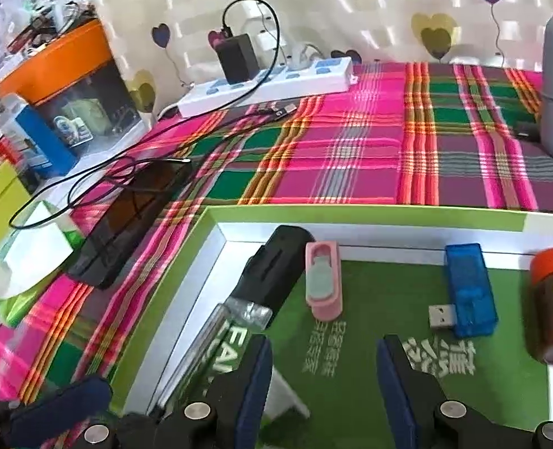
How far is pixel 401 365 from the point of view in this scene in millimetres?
91

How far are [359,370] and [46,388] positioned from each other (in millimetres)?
237

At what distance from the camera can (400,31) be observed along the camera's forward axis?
412 mm

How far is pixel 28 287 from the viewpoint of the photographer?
0.272 m

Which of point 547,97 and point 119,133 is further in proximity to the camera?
point 119,133

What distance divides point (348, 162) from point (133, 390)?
234 millimetres

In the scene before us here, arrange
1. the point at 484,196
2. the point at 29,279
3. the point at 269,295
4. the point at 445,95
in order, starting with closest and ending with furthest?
1. the point at 269,295
2. the point at 484,196
3. the point at 29,279
4. the point at 445,95

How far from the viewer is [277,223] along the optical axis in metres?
0.222

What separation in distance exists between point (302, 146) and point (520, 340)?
9.65 inches

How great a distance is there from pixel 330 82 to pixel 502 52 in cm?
25.9

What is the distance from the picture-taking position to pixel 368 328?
0.554 feet

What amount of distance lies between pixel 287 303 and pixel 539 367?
0.143 metres

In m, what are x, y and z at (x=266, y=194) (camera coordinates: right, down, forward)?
(-0.008, -0.025, 0.283)

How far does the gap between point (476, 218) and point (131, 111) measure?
54.8 centimetres

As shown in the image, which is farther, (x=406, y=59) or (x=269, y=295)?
(x=406, y=59)

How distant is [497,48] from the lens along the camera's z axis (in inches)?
14.42

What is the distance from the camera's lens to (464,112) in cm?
30.6

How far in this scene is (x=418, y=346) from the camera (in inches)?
6.01

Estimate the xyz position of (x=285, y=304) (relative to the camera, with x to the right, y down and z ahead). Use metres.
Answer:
(0.005, 0.046, 0.196)

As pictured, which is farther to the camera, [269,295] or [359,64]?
[359,64]

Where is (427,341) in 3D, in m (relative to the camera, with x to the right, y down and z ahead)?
(0.074, 0.058, 0.153)

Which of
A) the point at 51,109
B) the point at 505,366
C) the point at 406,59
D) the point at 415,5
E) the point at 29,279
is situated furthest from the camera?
the point at 51,109

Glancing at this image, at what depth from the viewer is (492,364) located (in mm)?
132
